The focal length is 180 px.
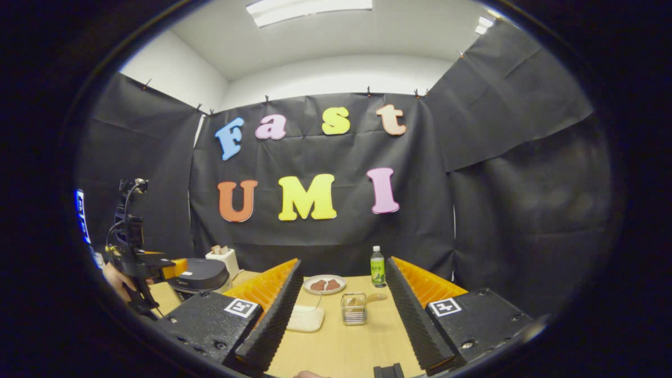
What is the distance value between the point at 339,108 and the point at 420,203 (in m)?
0.90

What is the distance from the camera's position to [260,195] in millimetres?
1059

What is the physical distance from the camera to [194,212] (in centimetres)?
97.4

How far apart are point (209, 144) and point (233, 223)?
28.70 inches

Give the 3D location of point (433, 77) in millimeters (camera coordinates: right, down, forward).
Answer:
(1178, -1562, 1541)

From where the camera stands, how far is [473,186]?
78.0 cm

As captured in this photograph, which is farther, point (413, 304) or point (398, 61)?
point (398, 61)

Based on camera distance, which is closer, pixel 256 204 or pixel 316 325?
pixel 316 325

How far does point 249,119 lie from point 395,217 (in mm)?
1286

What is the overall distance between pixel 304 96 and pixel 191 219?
4.344ft

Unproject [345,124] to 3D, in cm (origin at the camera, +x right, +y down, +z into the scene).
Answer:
(6.0, -49.5, 114.0)

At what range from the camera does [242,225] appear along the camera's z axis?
101.1 cm

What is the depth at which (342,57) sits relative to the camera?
67.69 inches

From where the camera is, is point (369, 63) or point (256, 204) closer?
point (256, 204)

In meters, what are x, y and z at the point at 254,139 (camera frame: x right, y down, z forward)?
(-0.574, -0.396, 1.132)

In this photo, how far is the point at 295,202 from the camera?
1061 mm

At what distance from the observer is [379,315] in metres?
0.43

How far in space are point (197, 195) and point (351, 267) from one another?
117.7cm

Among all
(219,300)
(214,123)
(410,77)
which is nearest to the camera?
(219,300)

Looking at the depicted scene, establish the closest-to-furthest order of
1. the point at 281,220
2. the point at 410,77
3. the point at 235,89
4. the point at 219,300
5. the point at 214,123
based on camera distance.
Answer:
the point at 219,300 < the point at 281,220 < the point at 214,123 < the point at 410,77 < the point at 235,89

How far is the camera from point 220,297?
0.07 meters

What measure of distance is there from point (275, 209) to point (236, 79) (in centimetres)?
241.7

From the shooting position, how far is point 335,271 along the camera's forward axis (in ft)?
3.16
